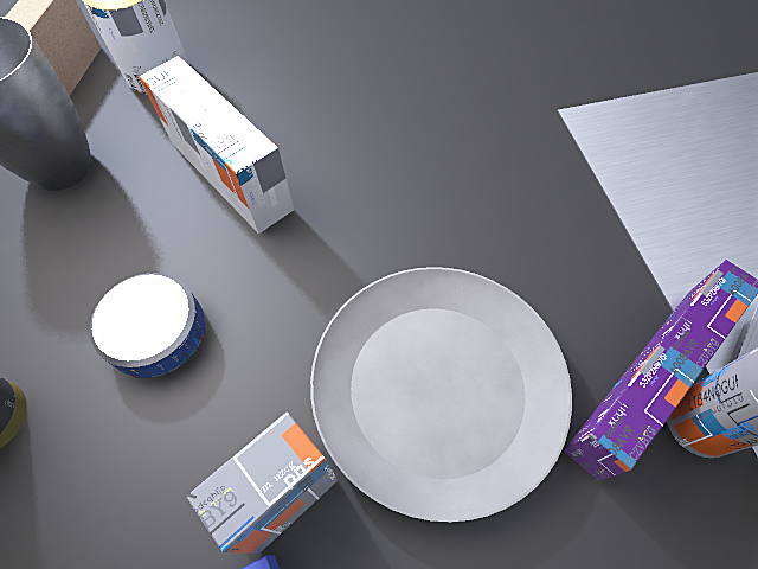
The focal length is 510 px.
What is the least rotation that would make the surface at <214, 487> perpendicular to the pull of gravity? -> 0°
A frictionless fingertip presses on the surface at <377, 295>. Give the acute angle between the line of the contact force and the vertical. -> 38°
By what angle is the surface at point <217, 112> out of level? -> 0°
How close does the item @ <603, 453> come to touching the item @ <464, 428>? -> 0.006 meters
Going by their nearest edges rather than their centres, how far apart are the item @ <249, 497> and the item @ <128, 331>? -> 0.119 meters
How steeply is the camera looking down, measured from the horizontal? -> 62°
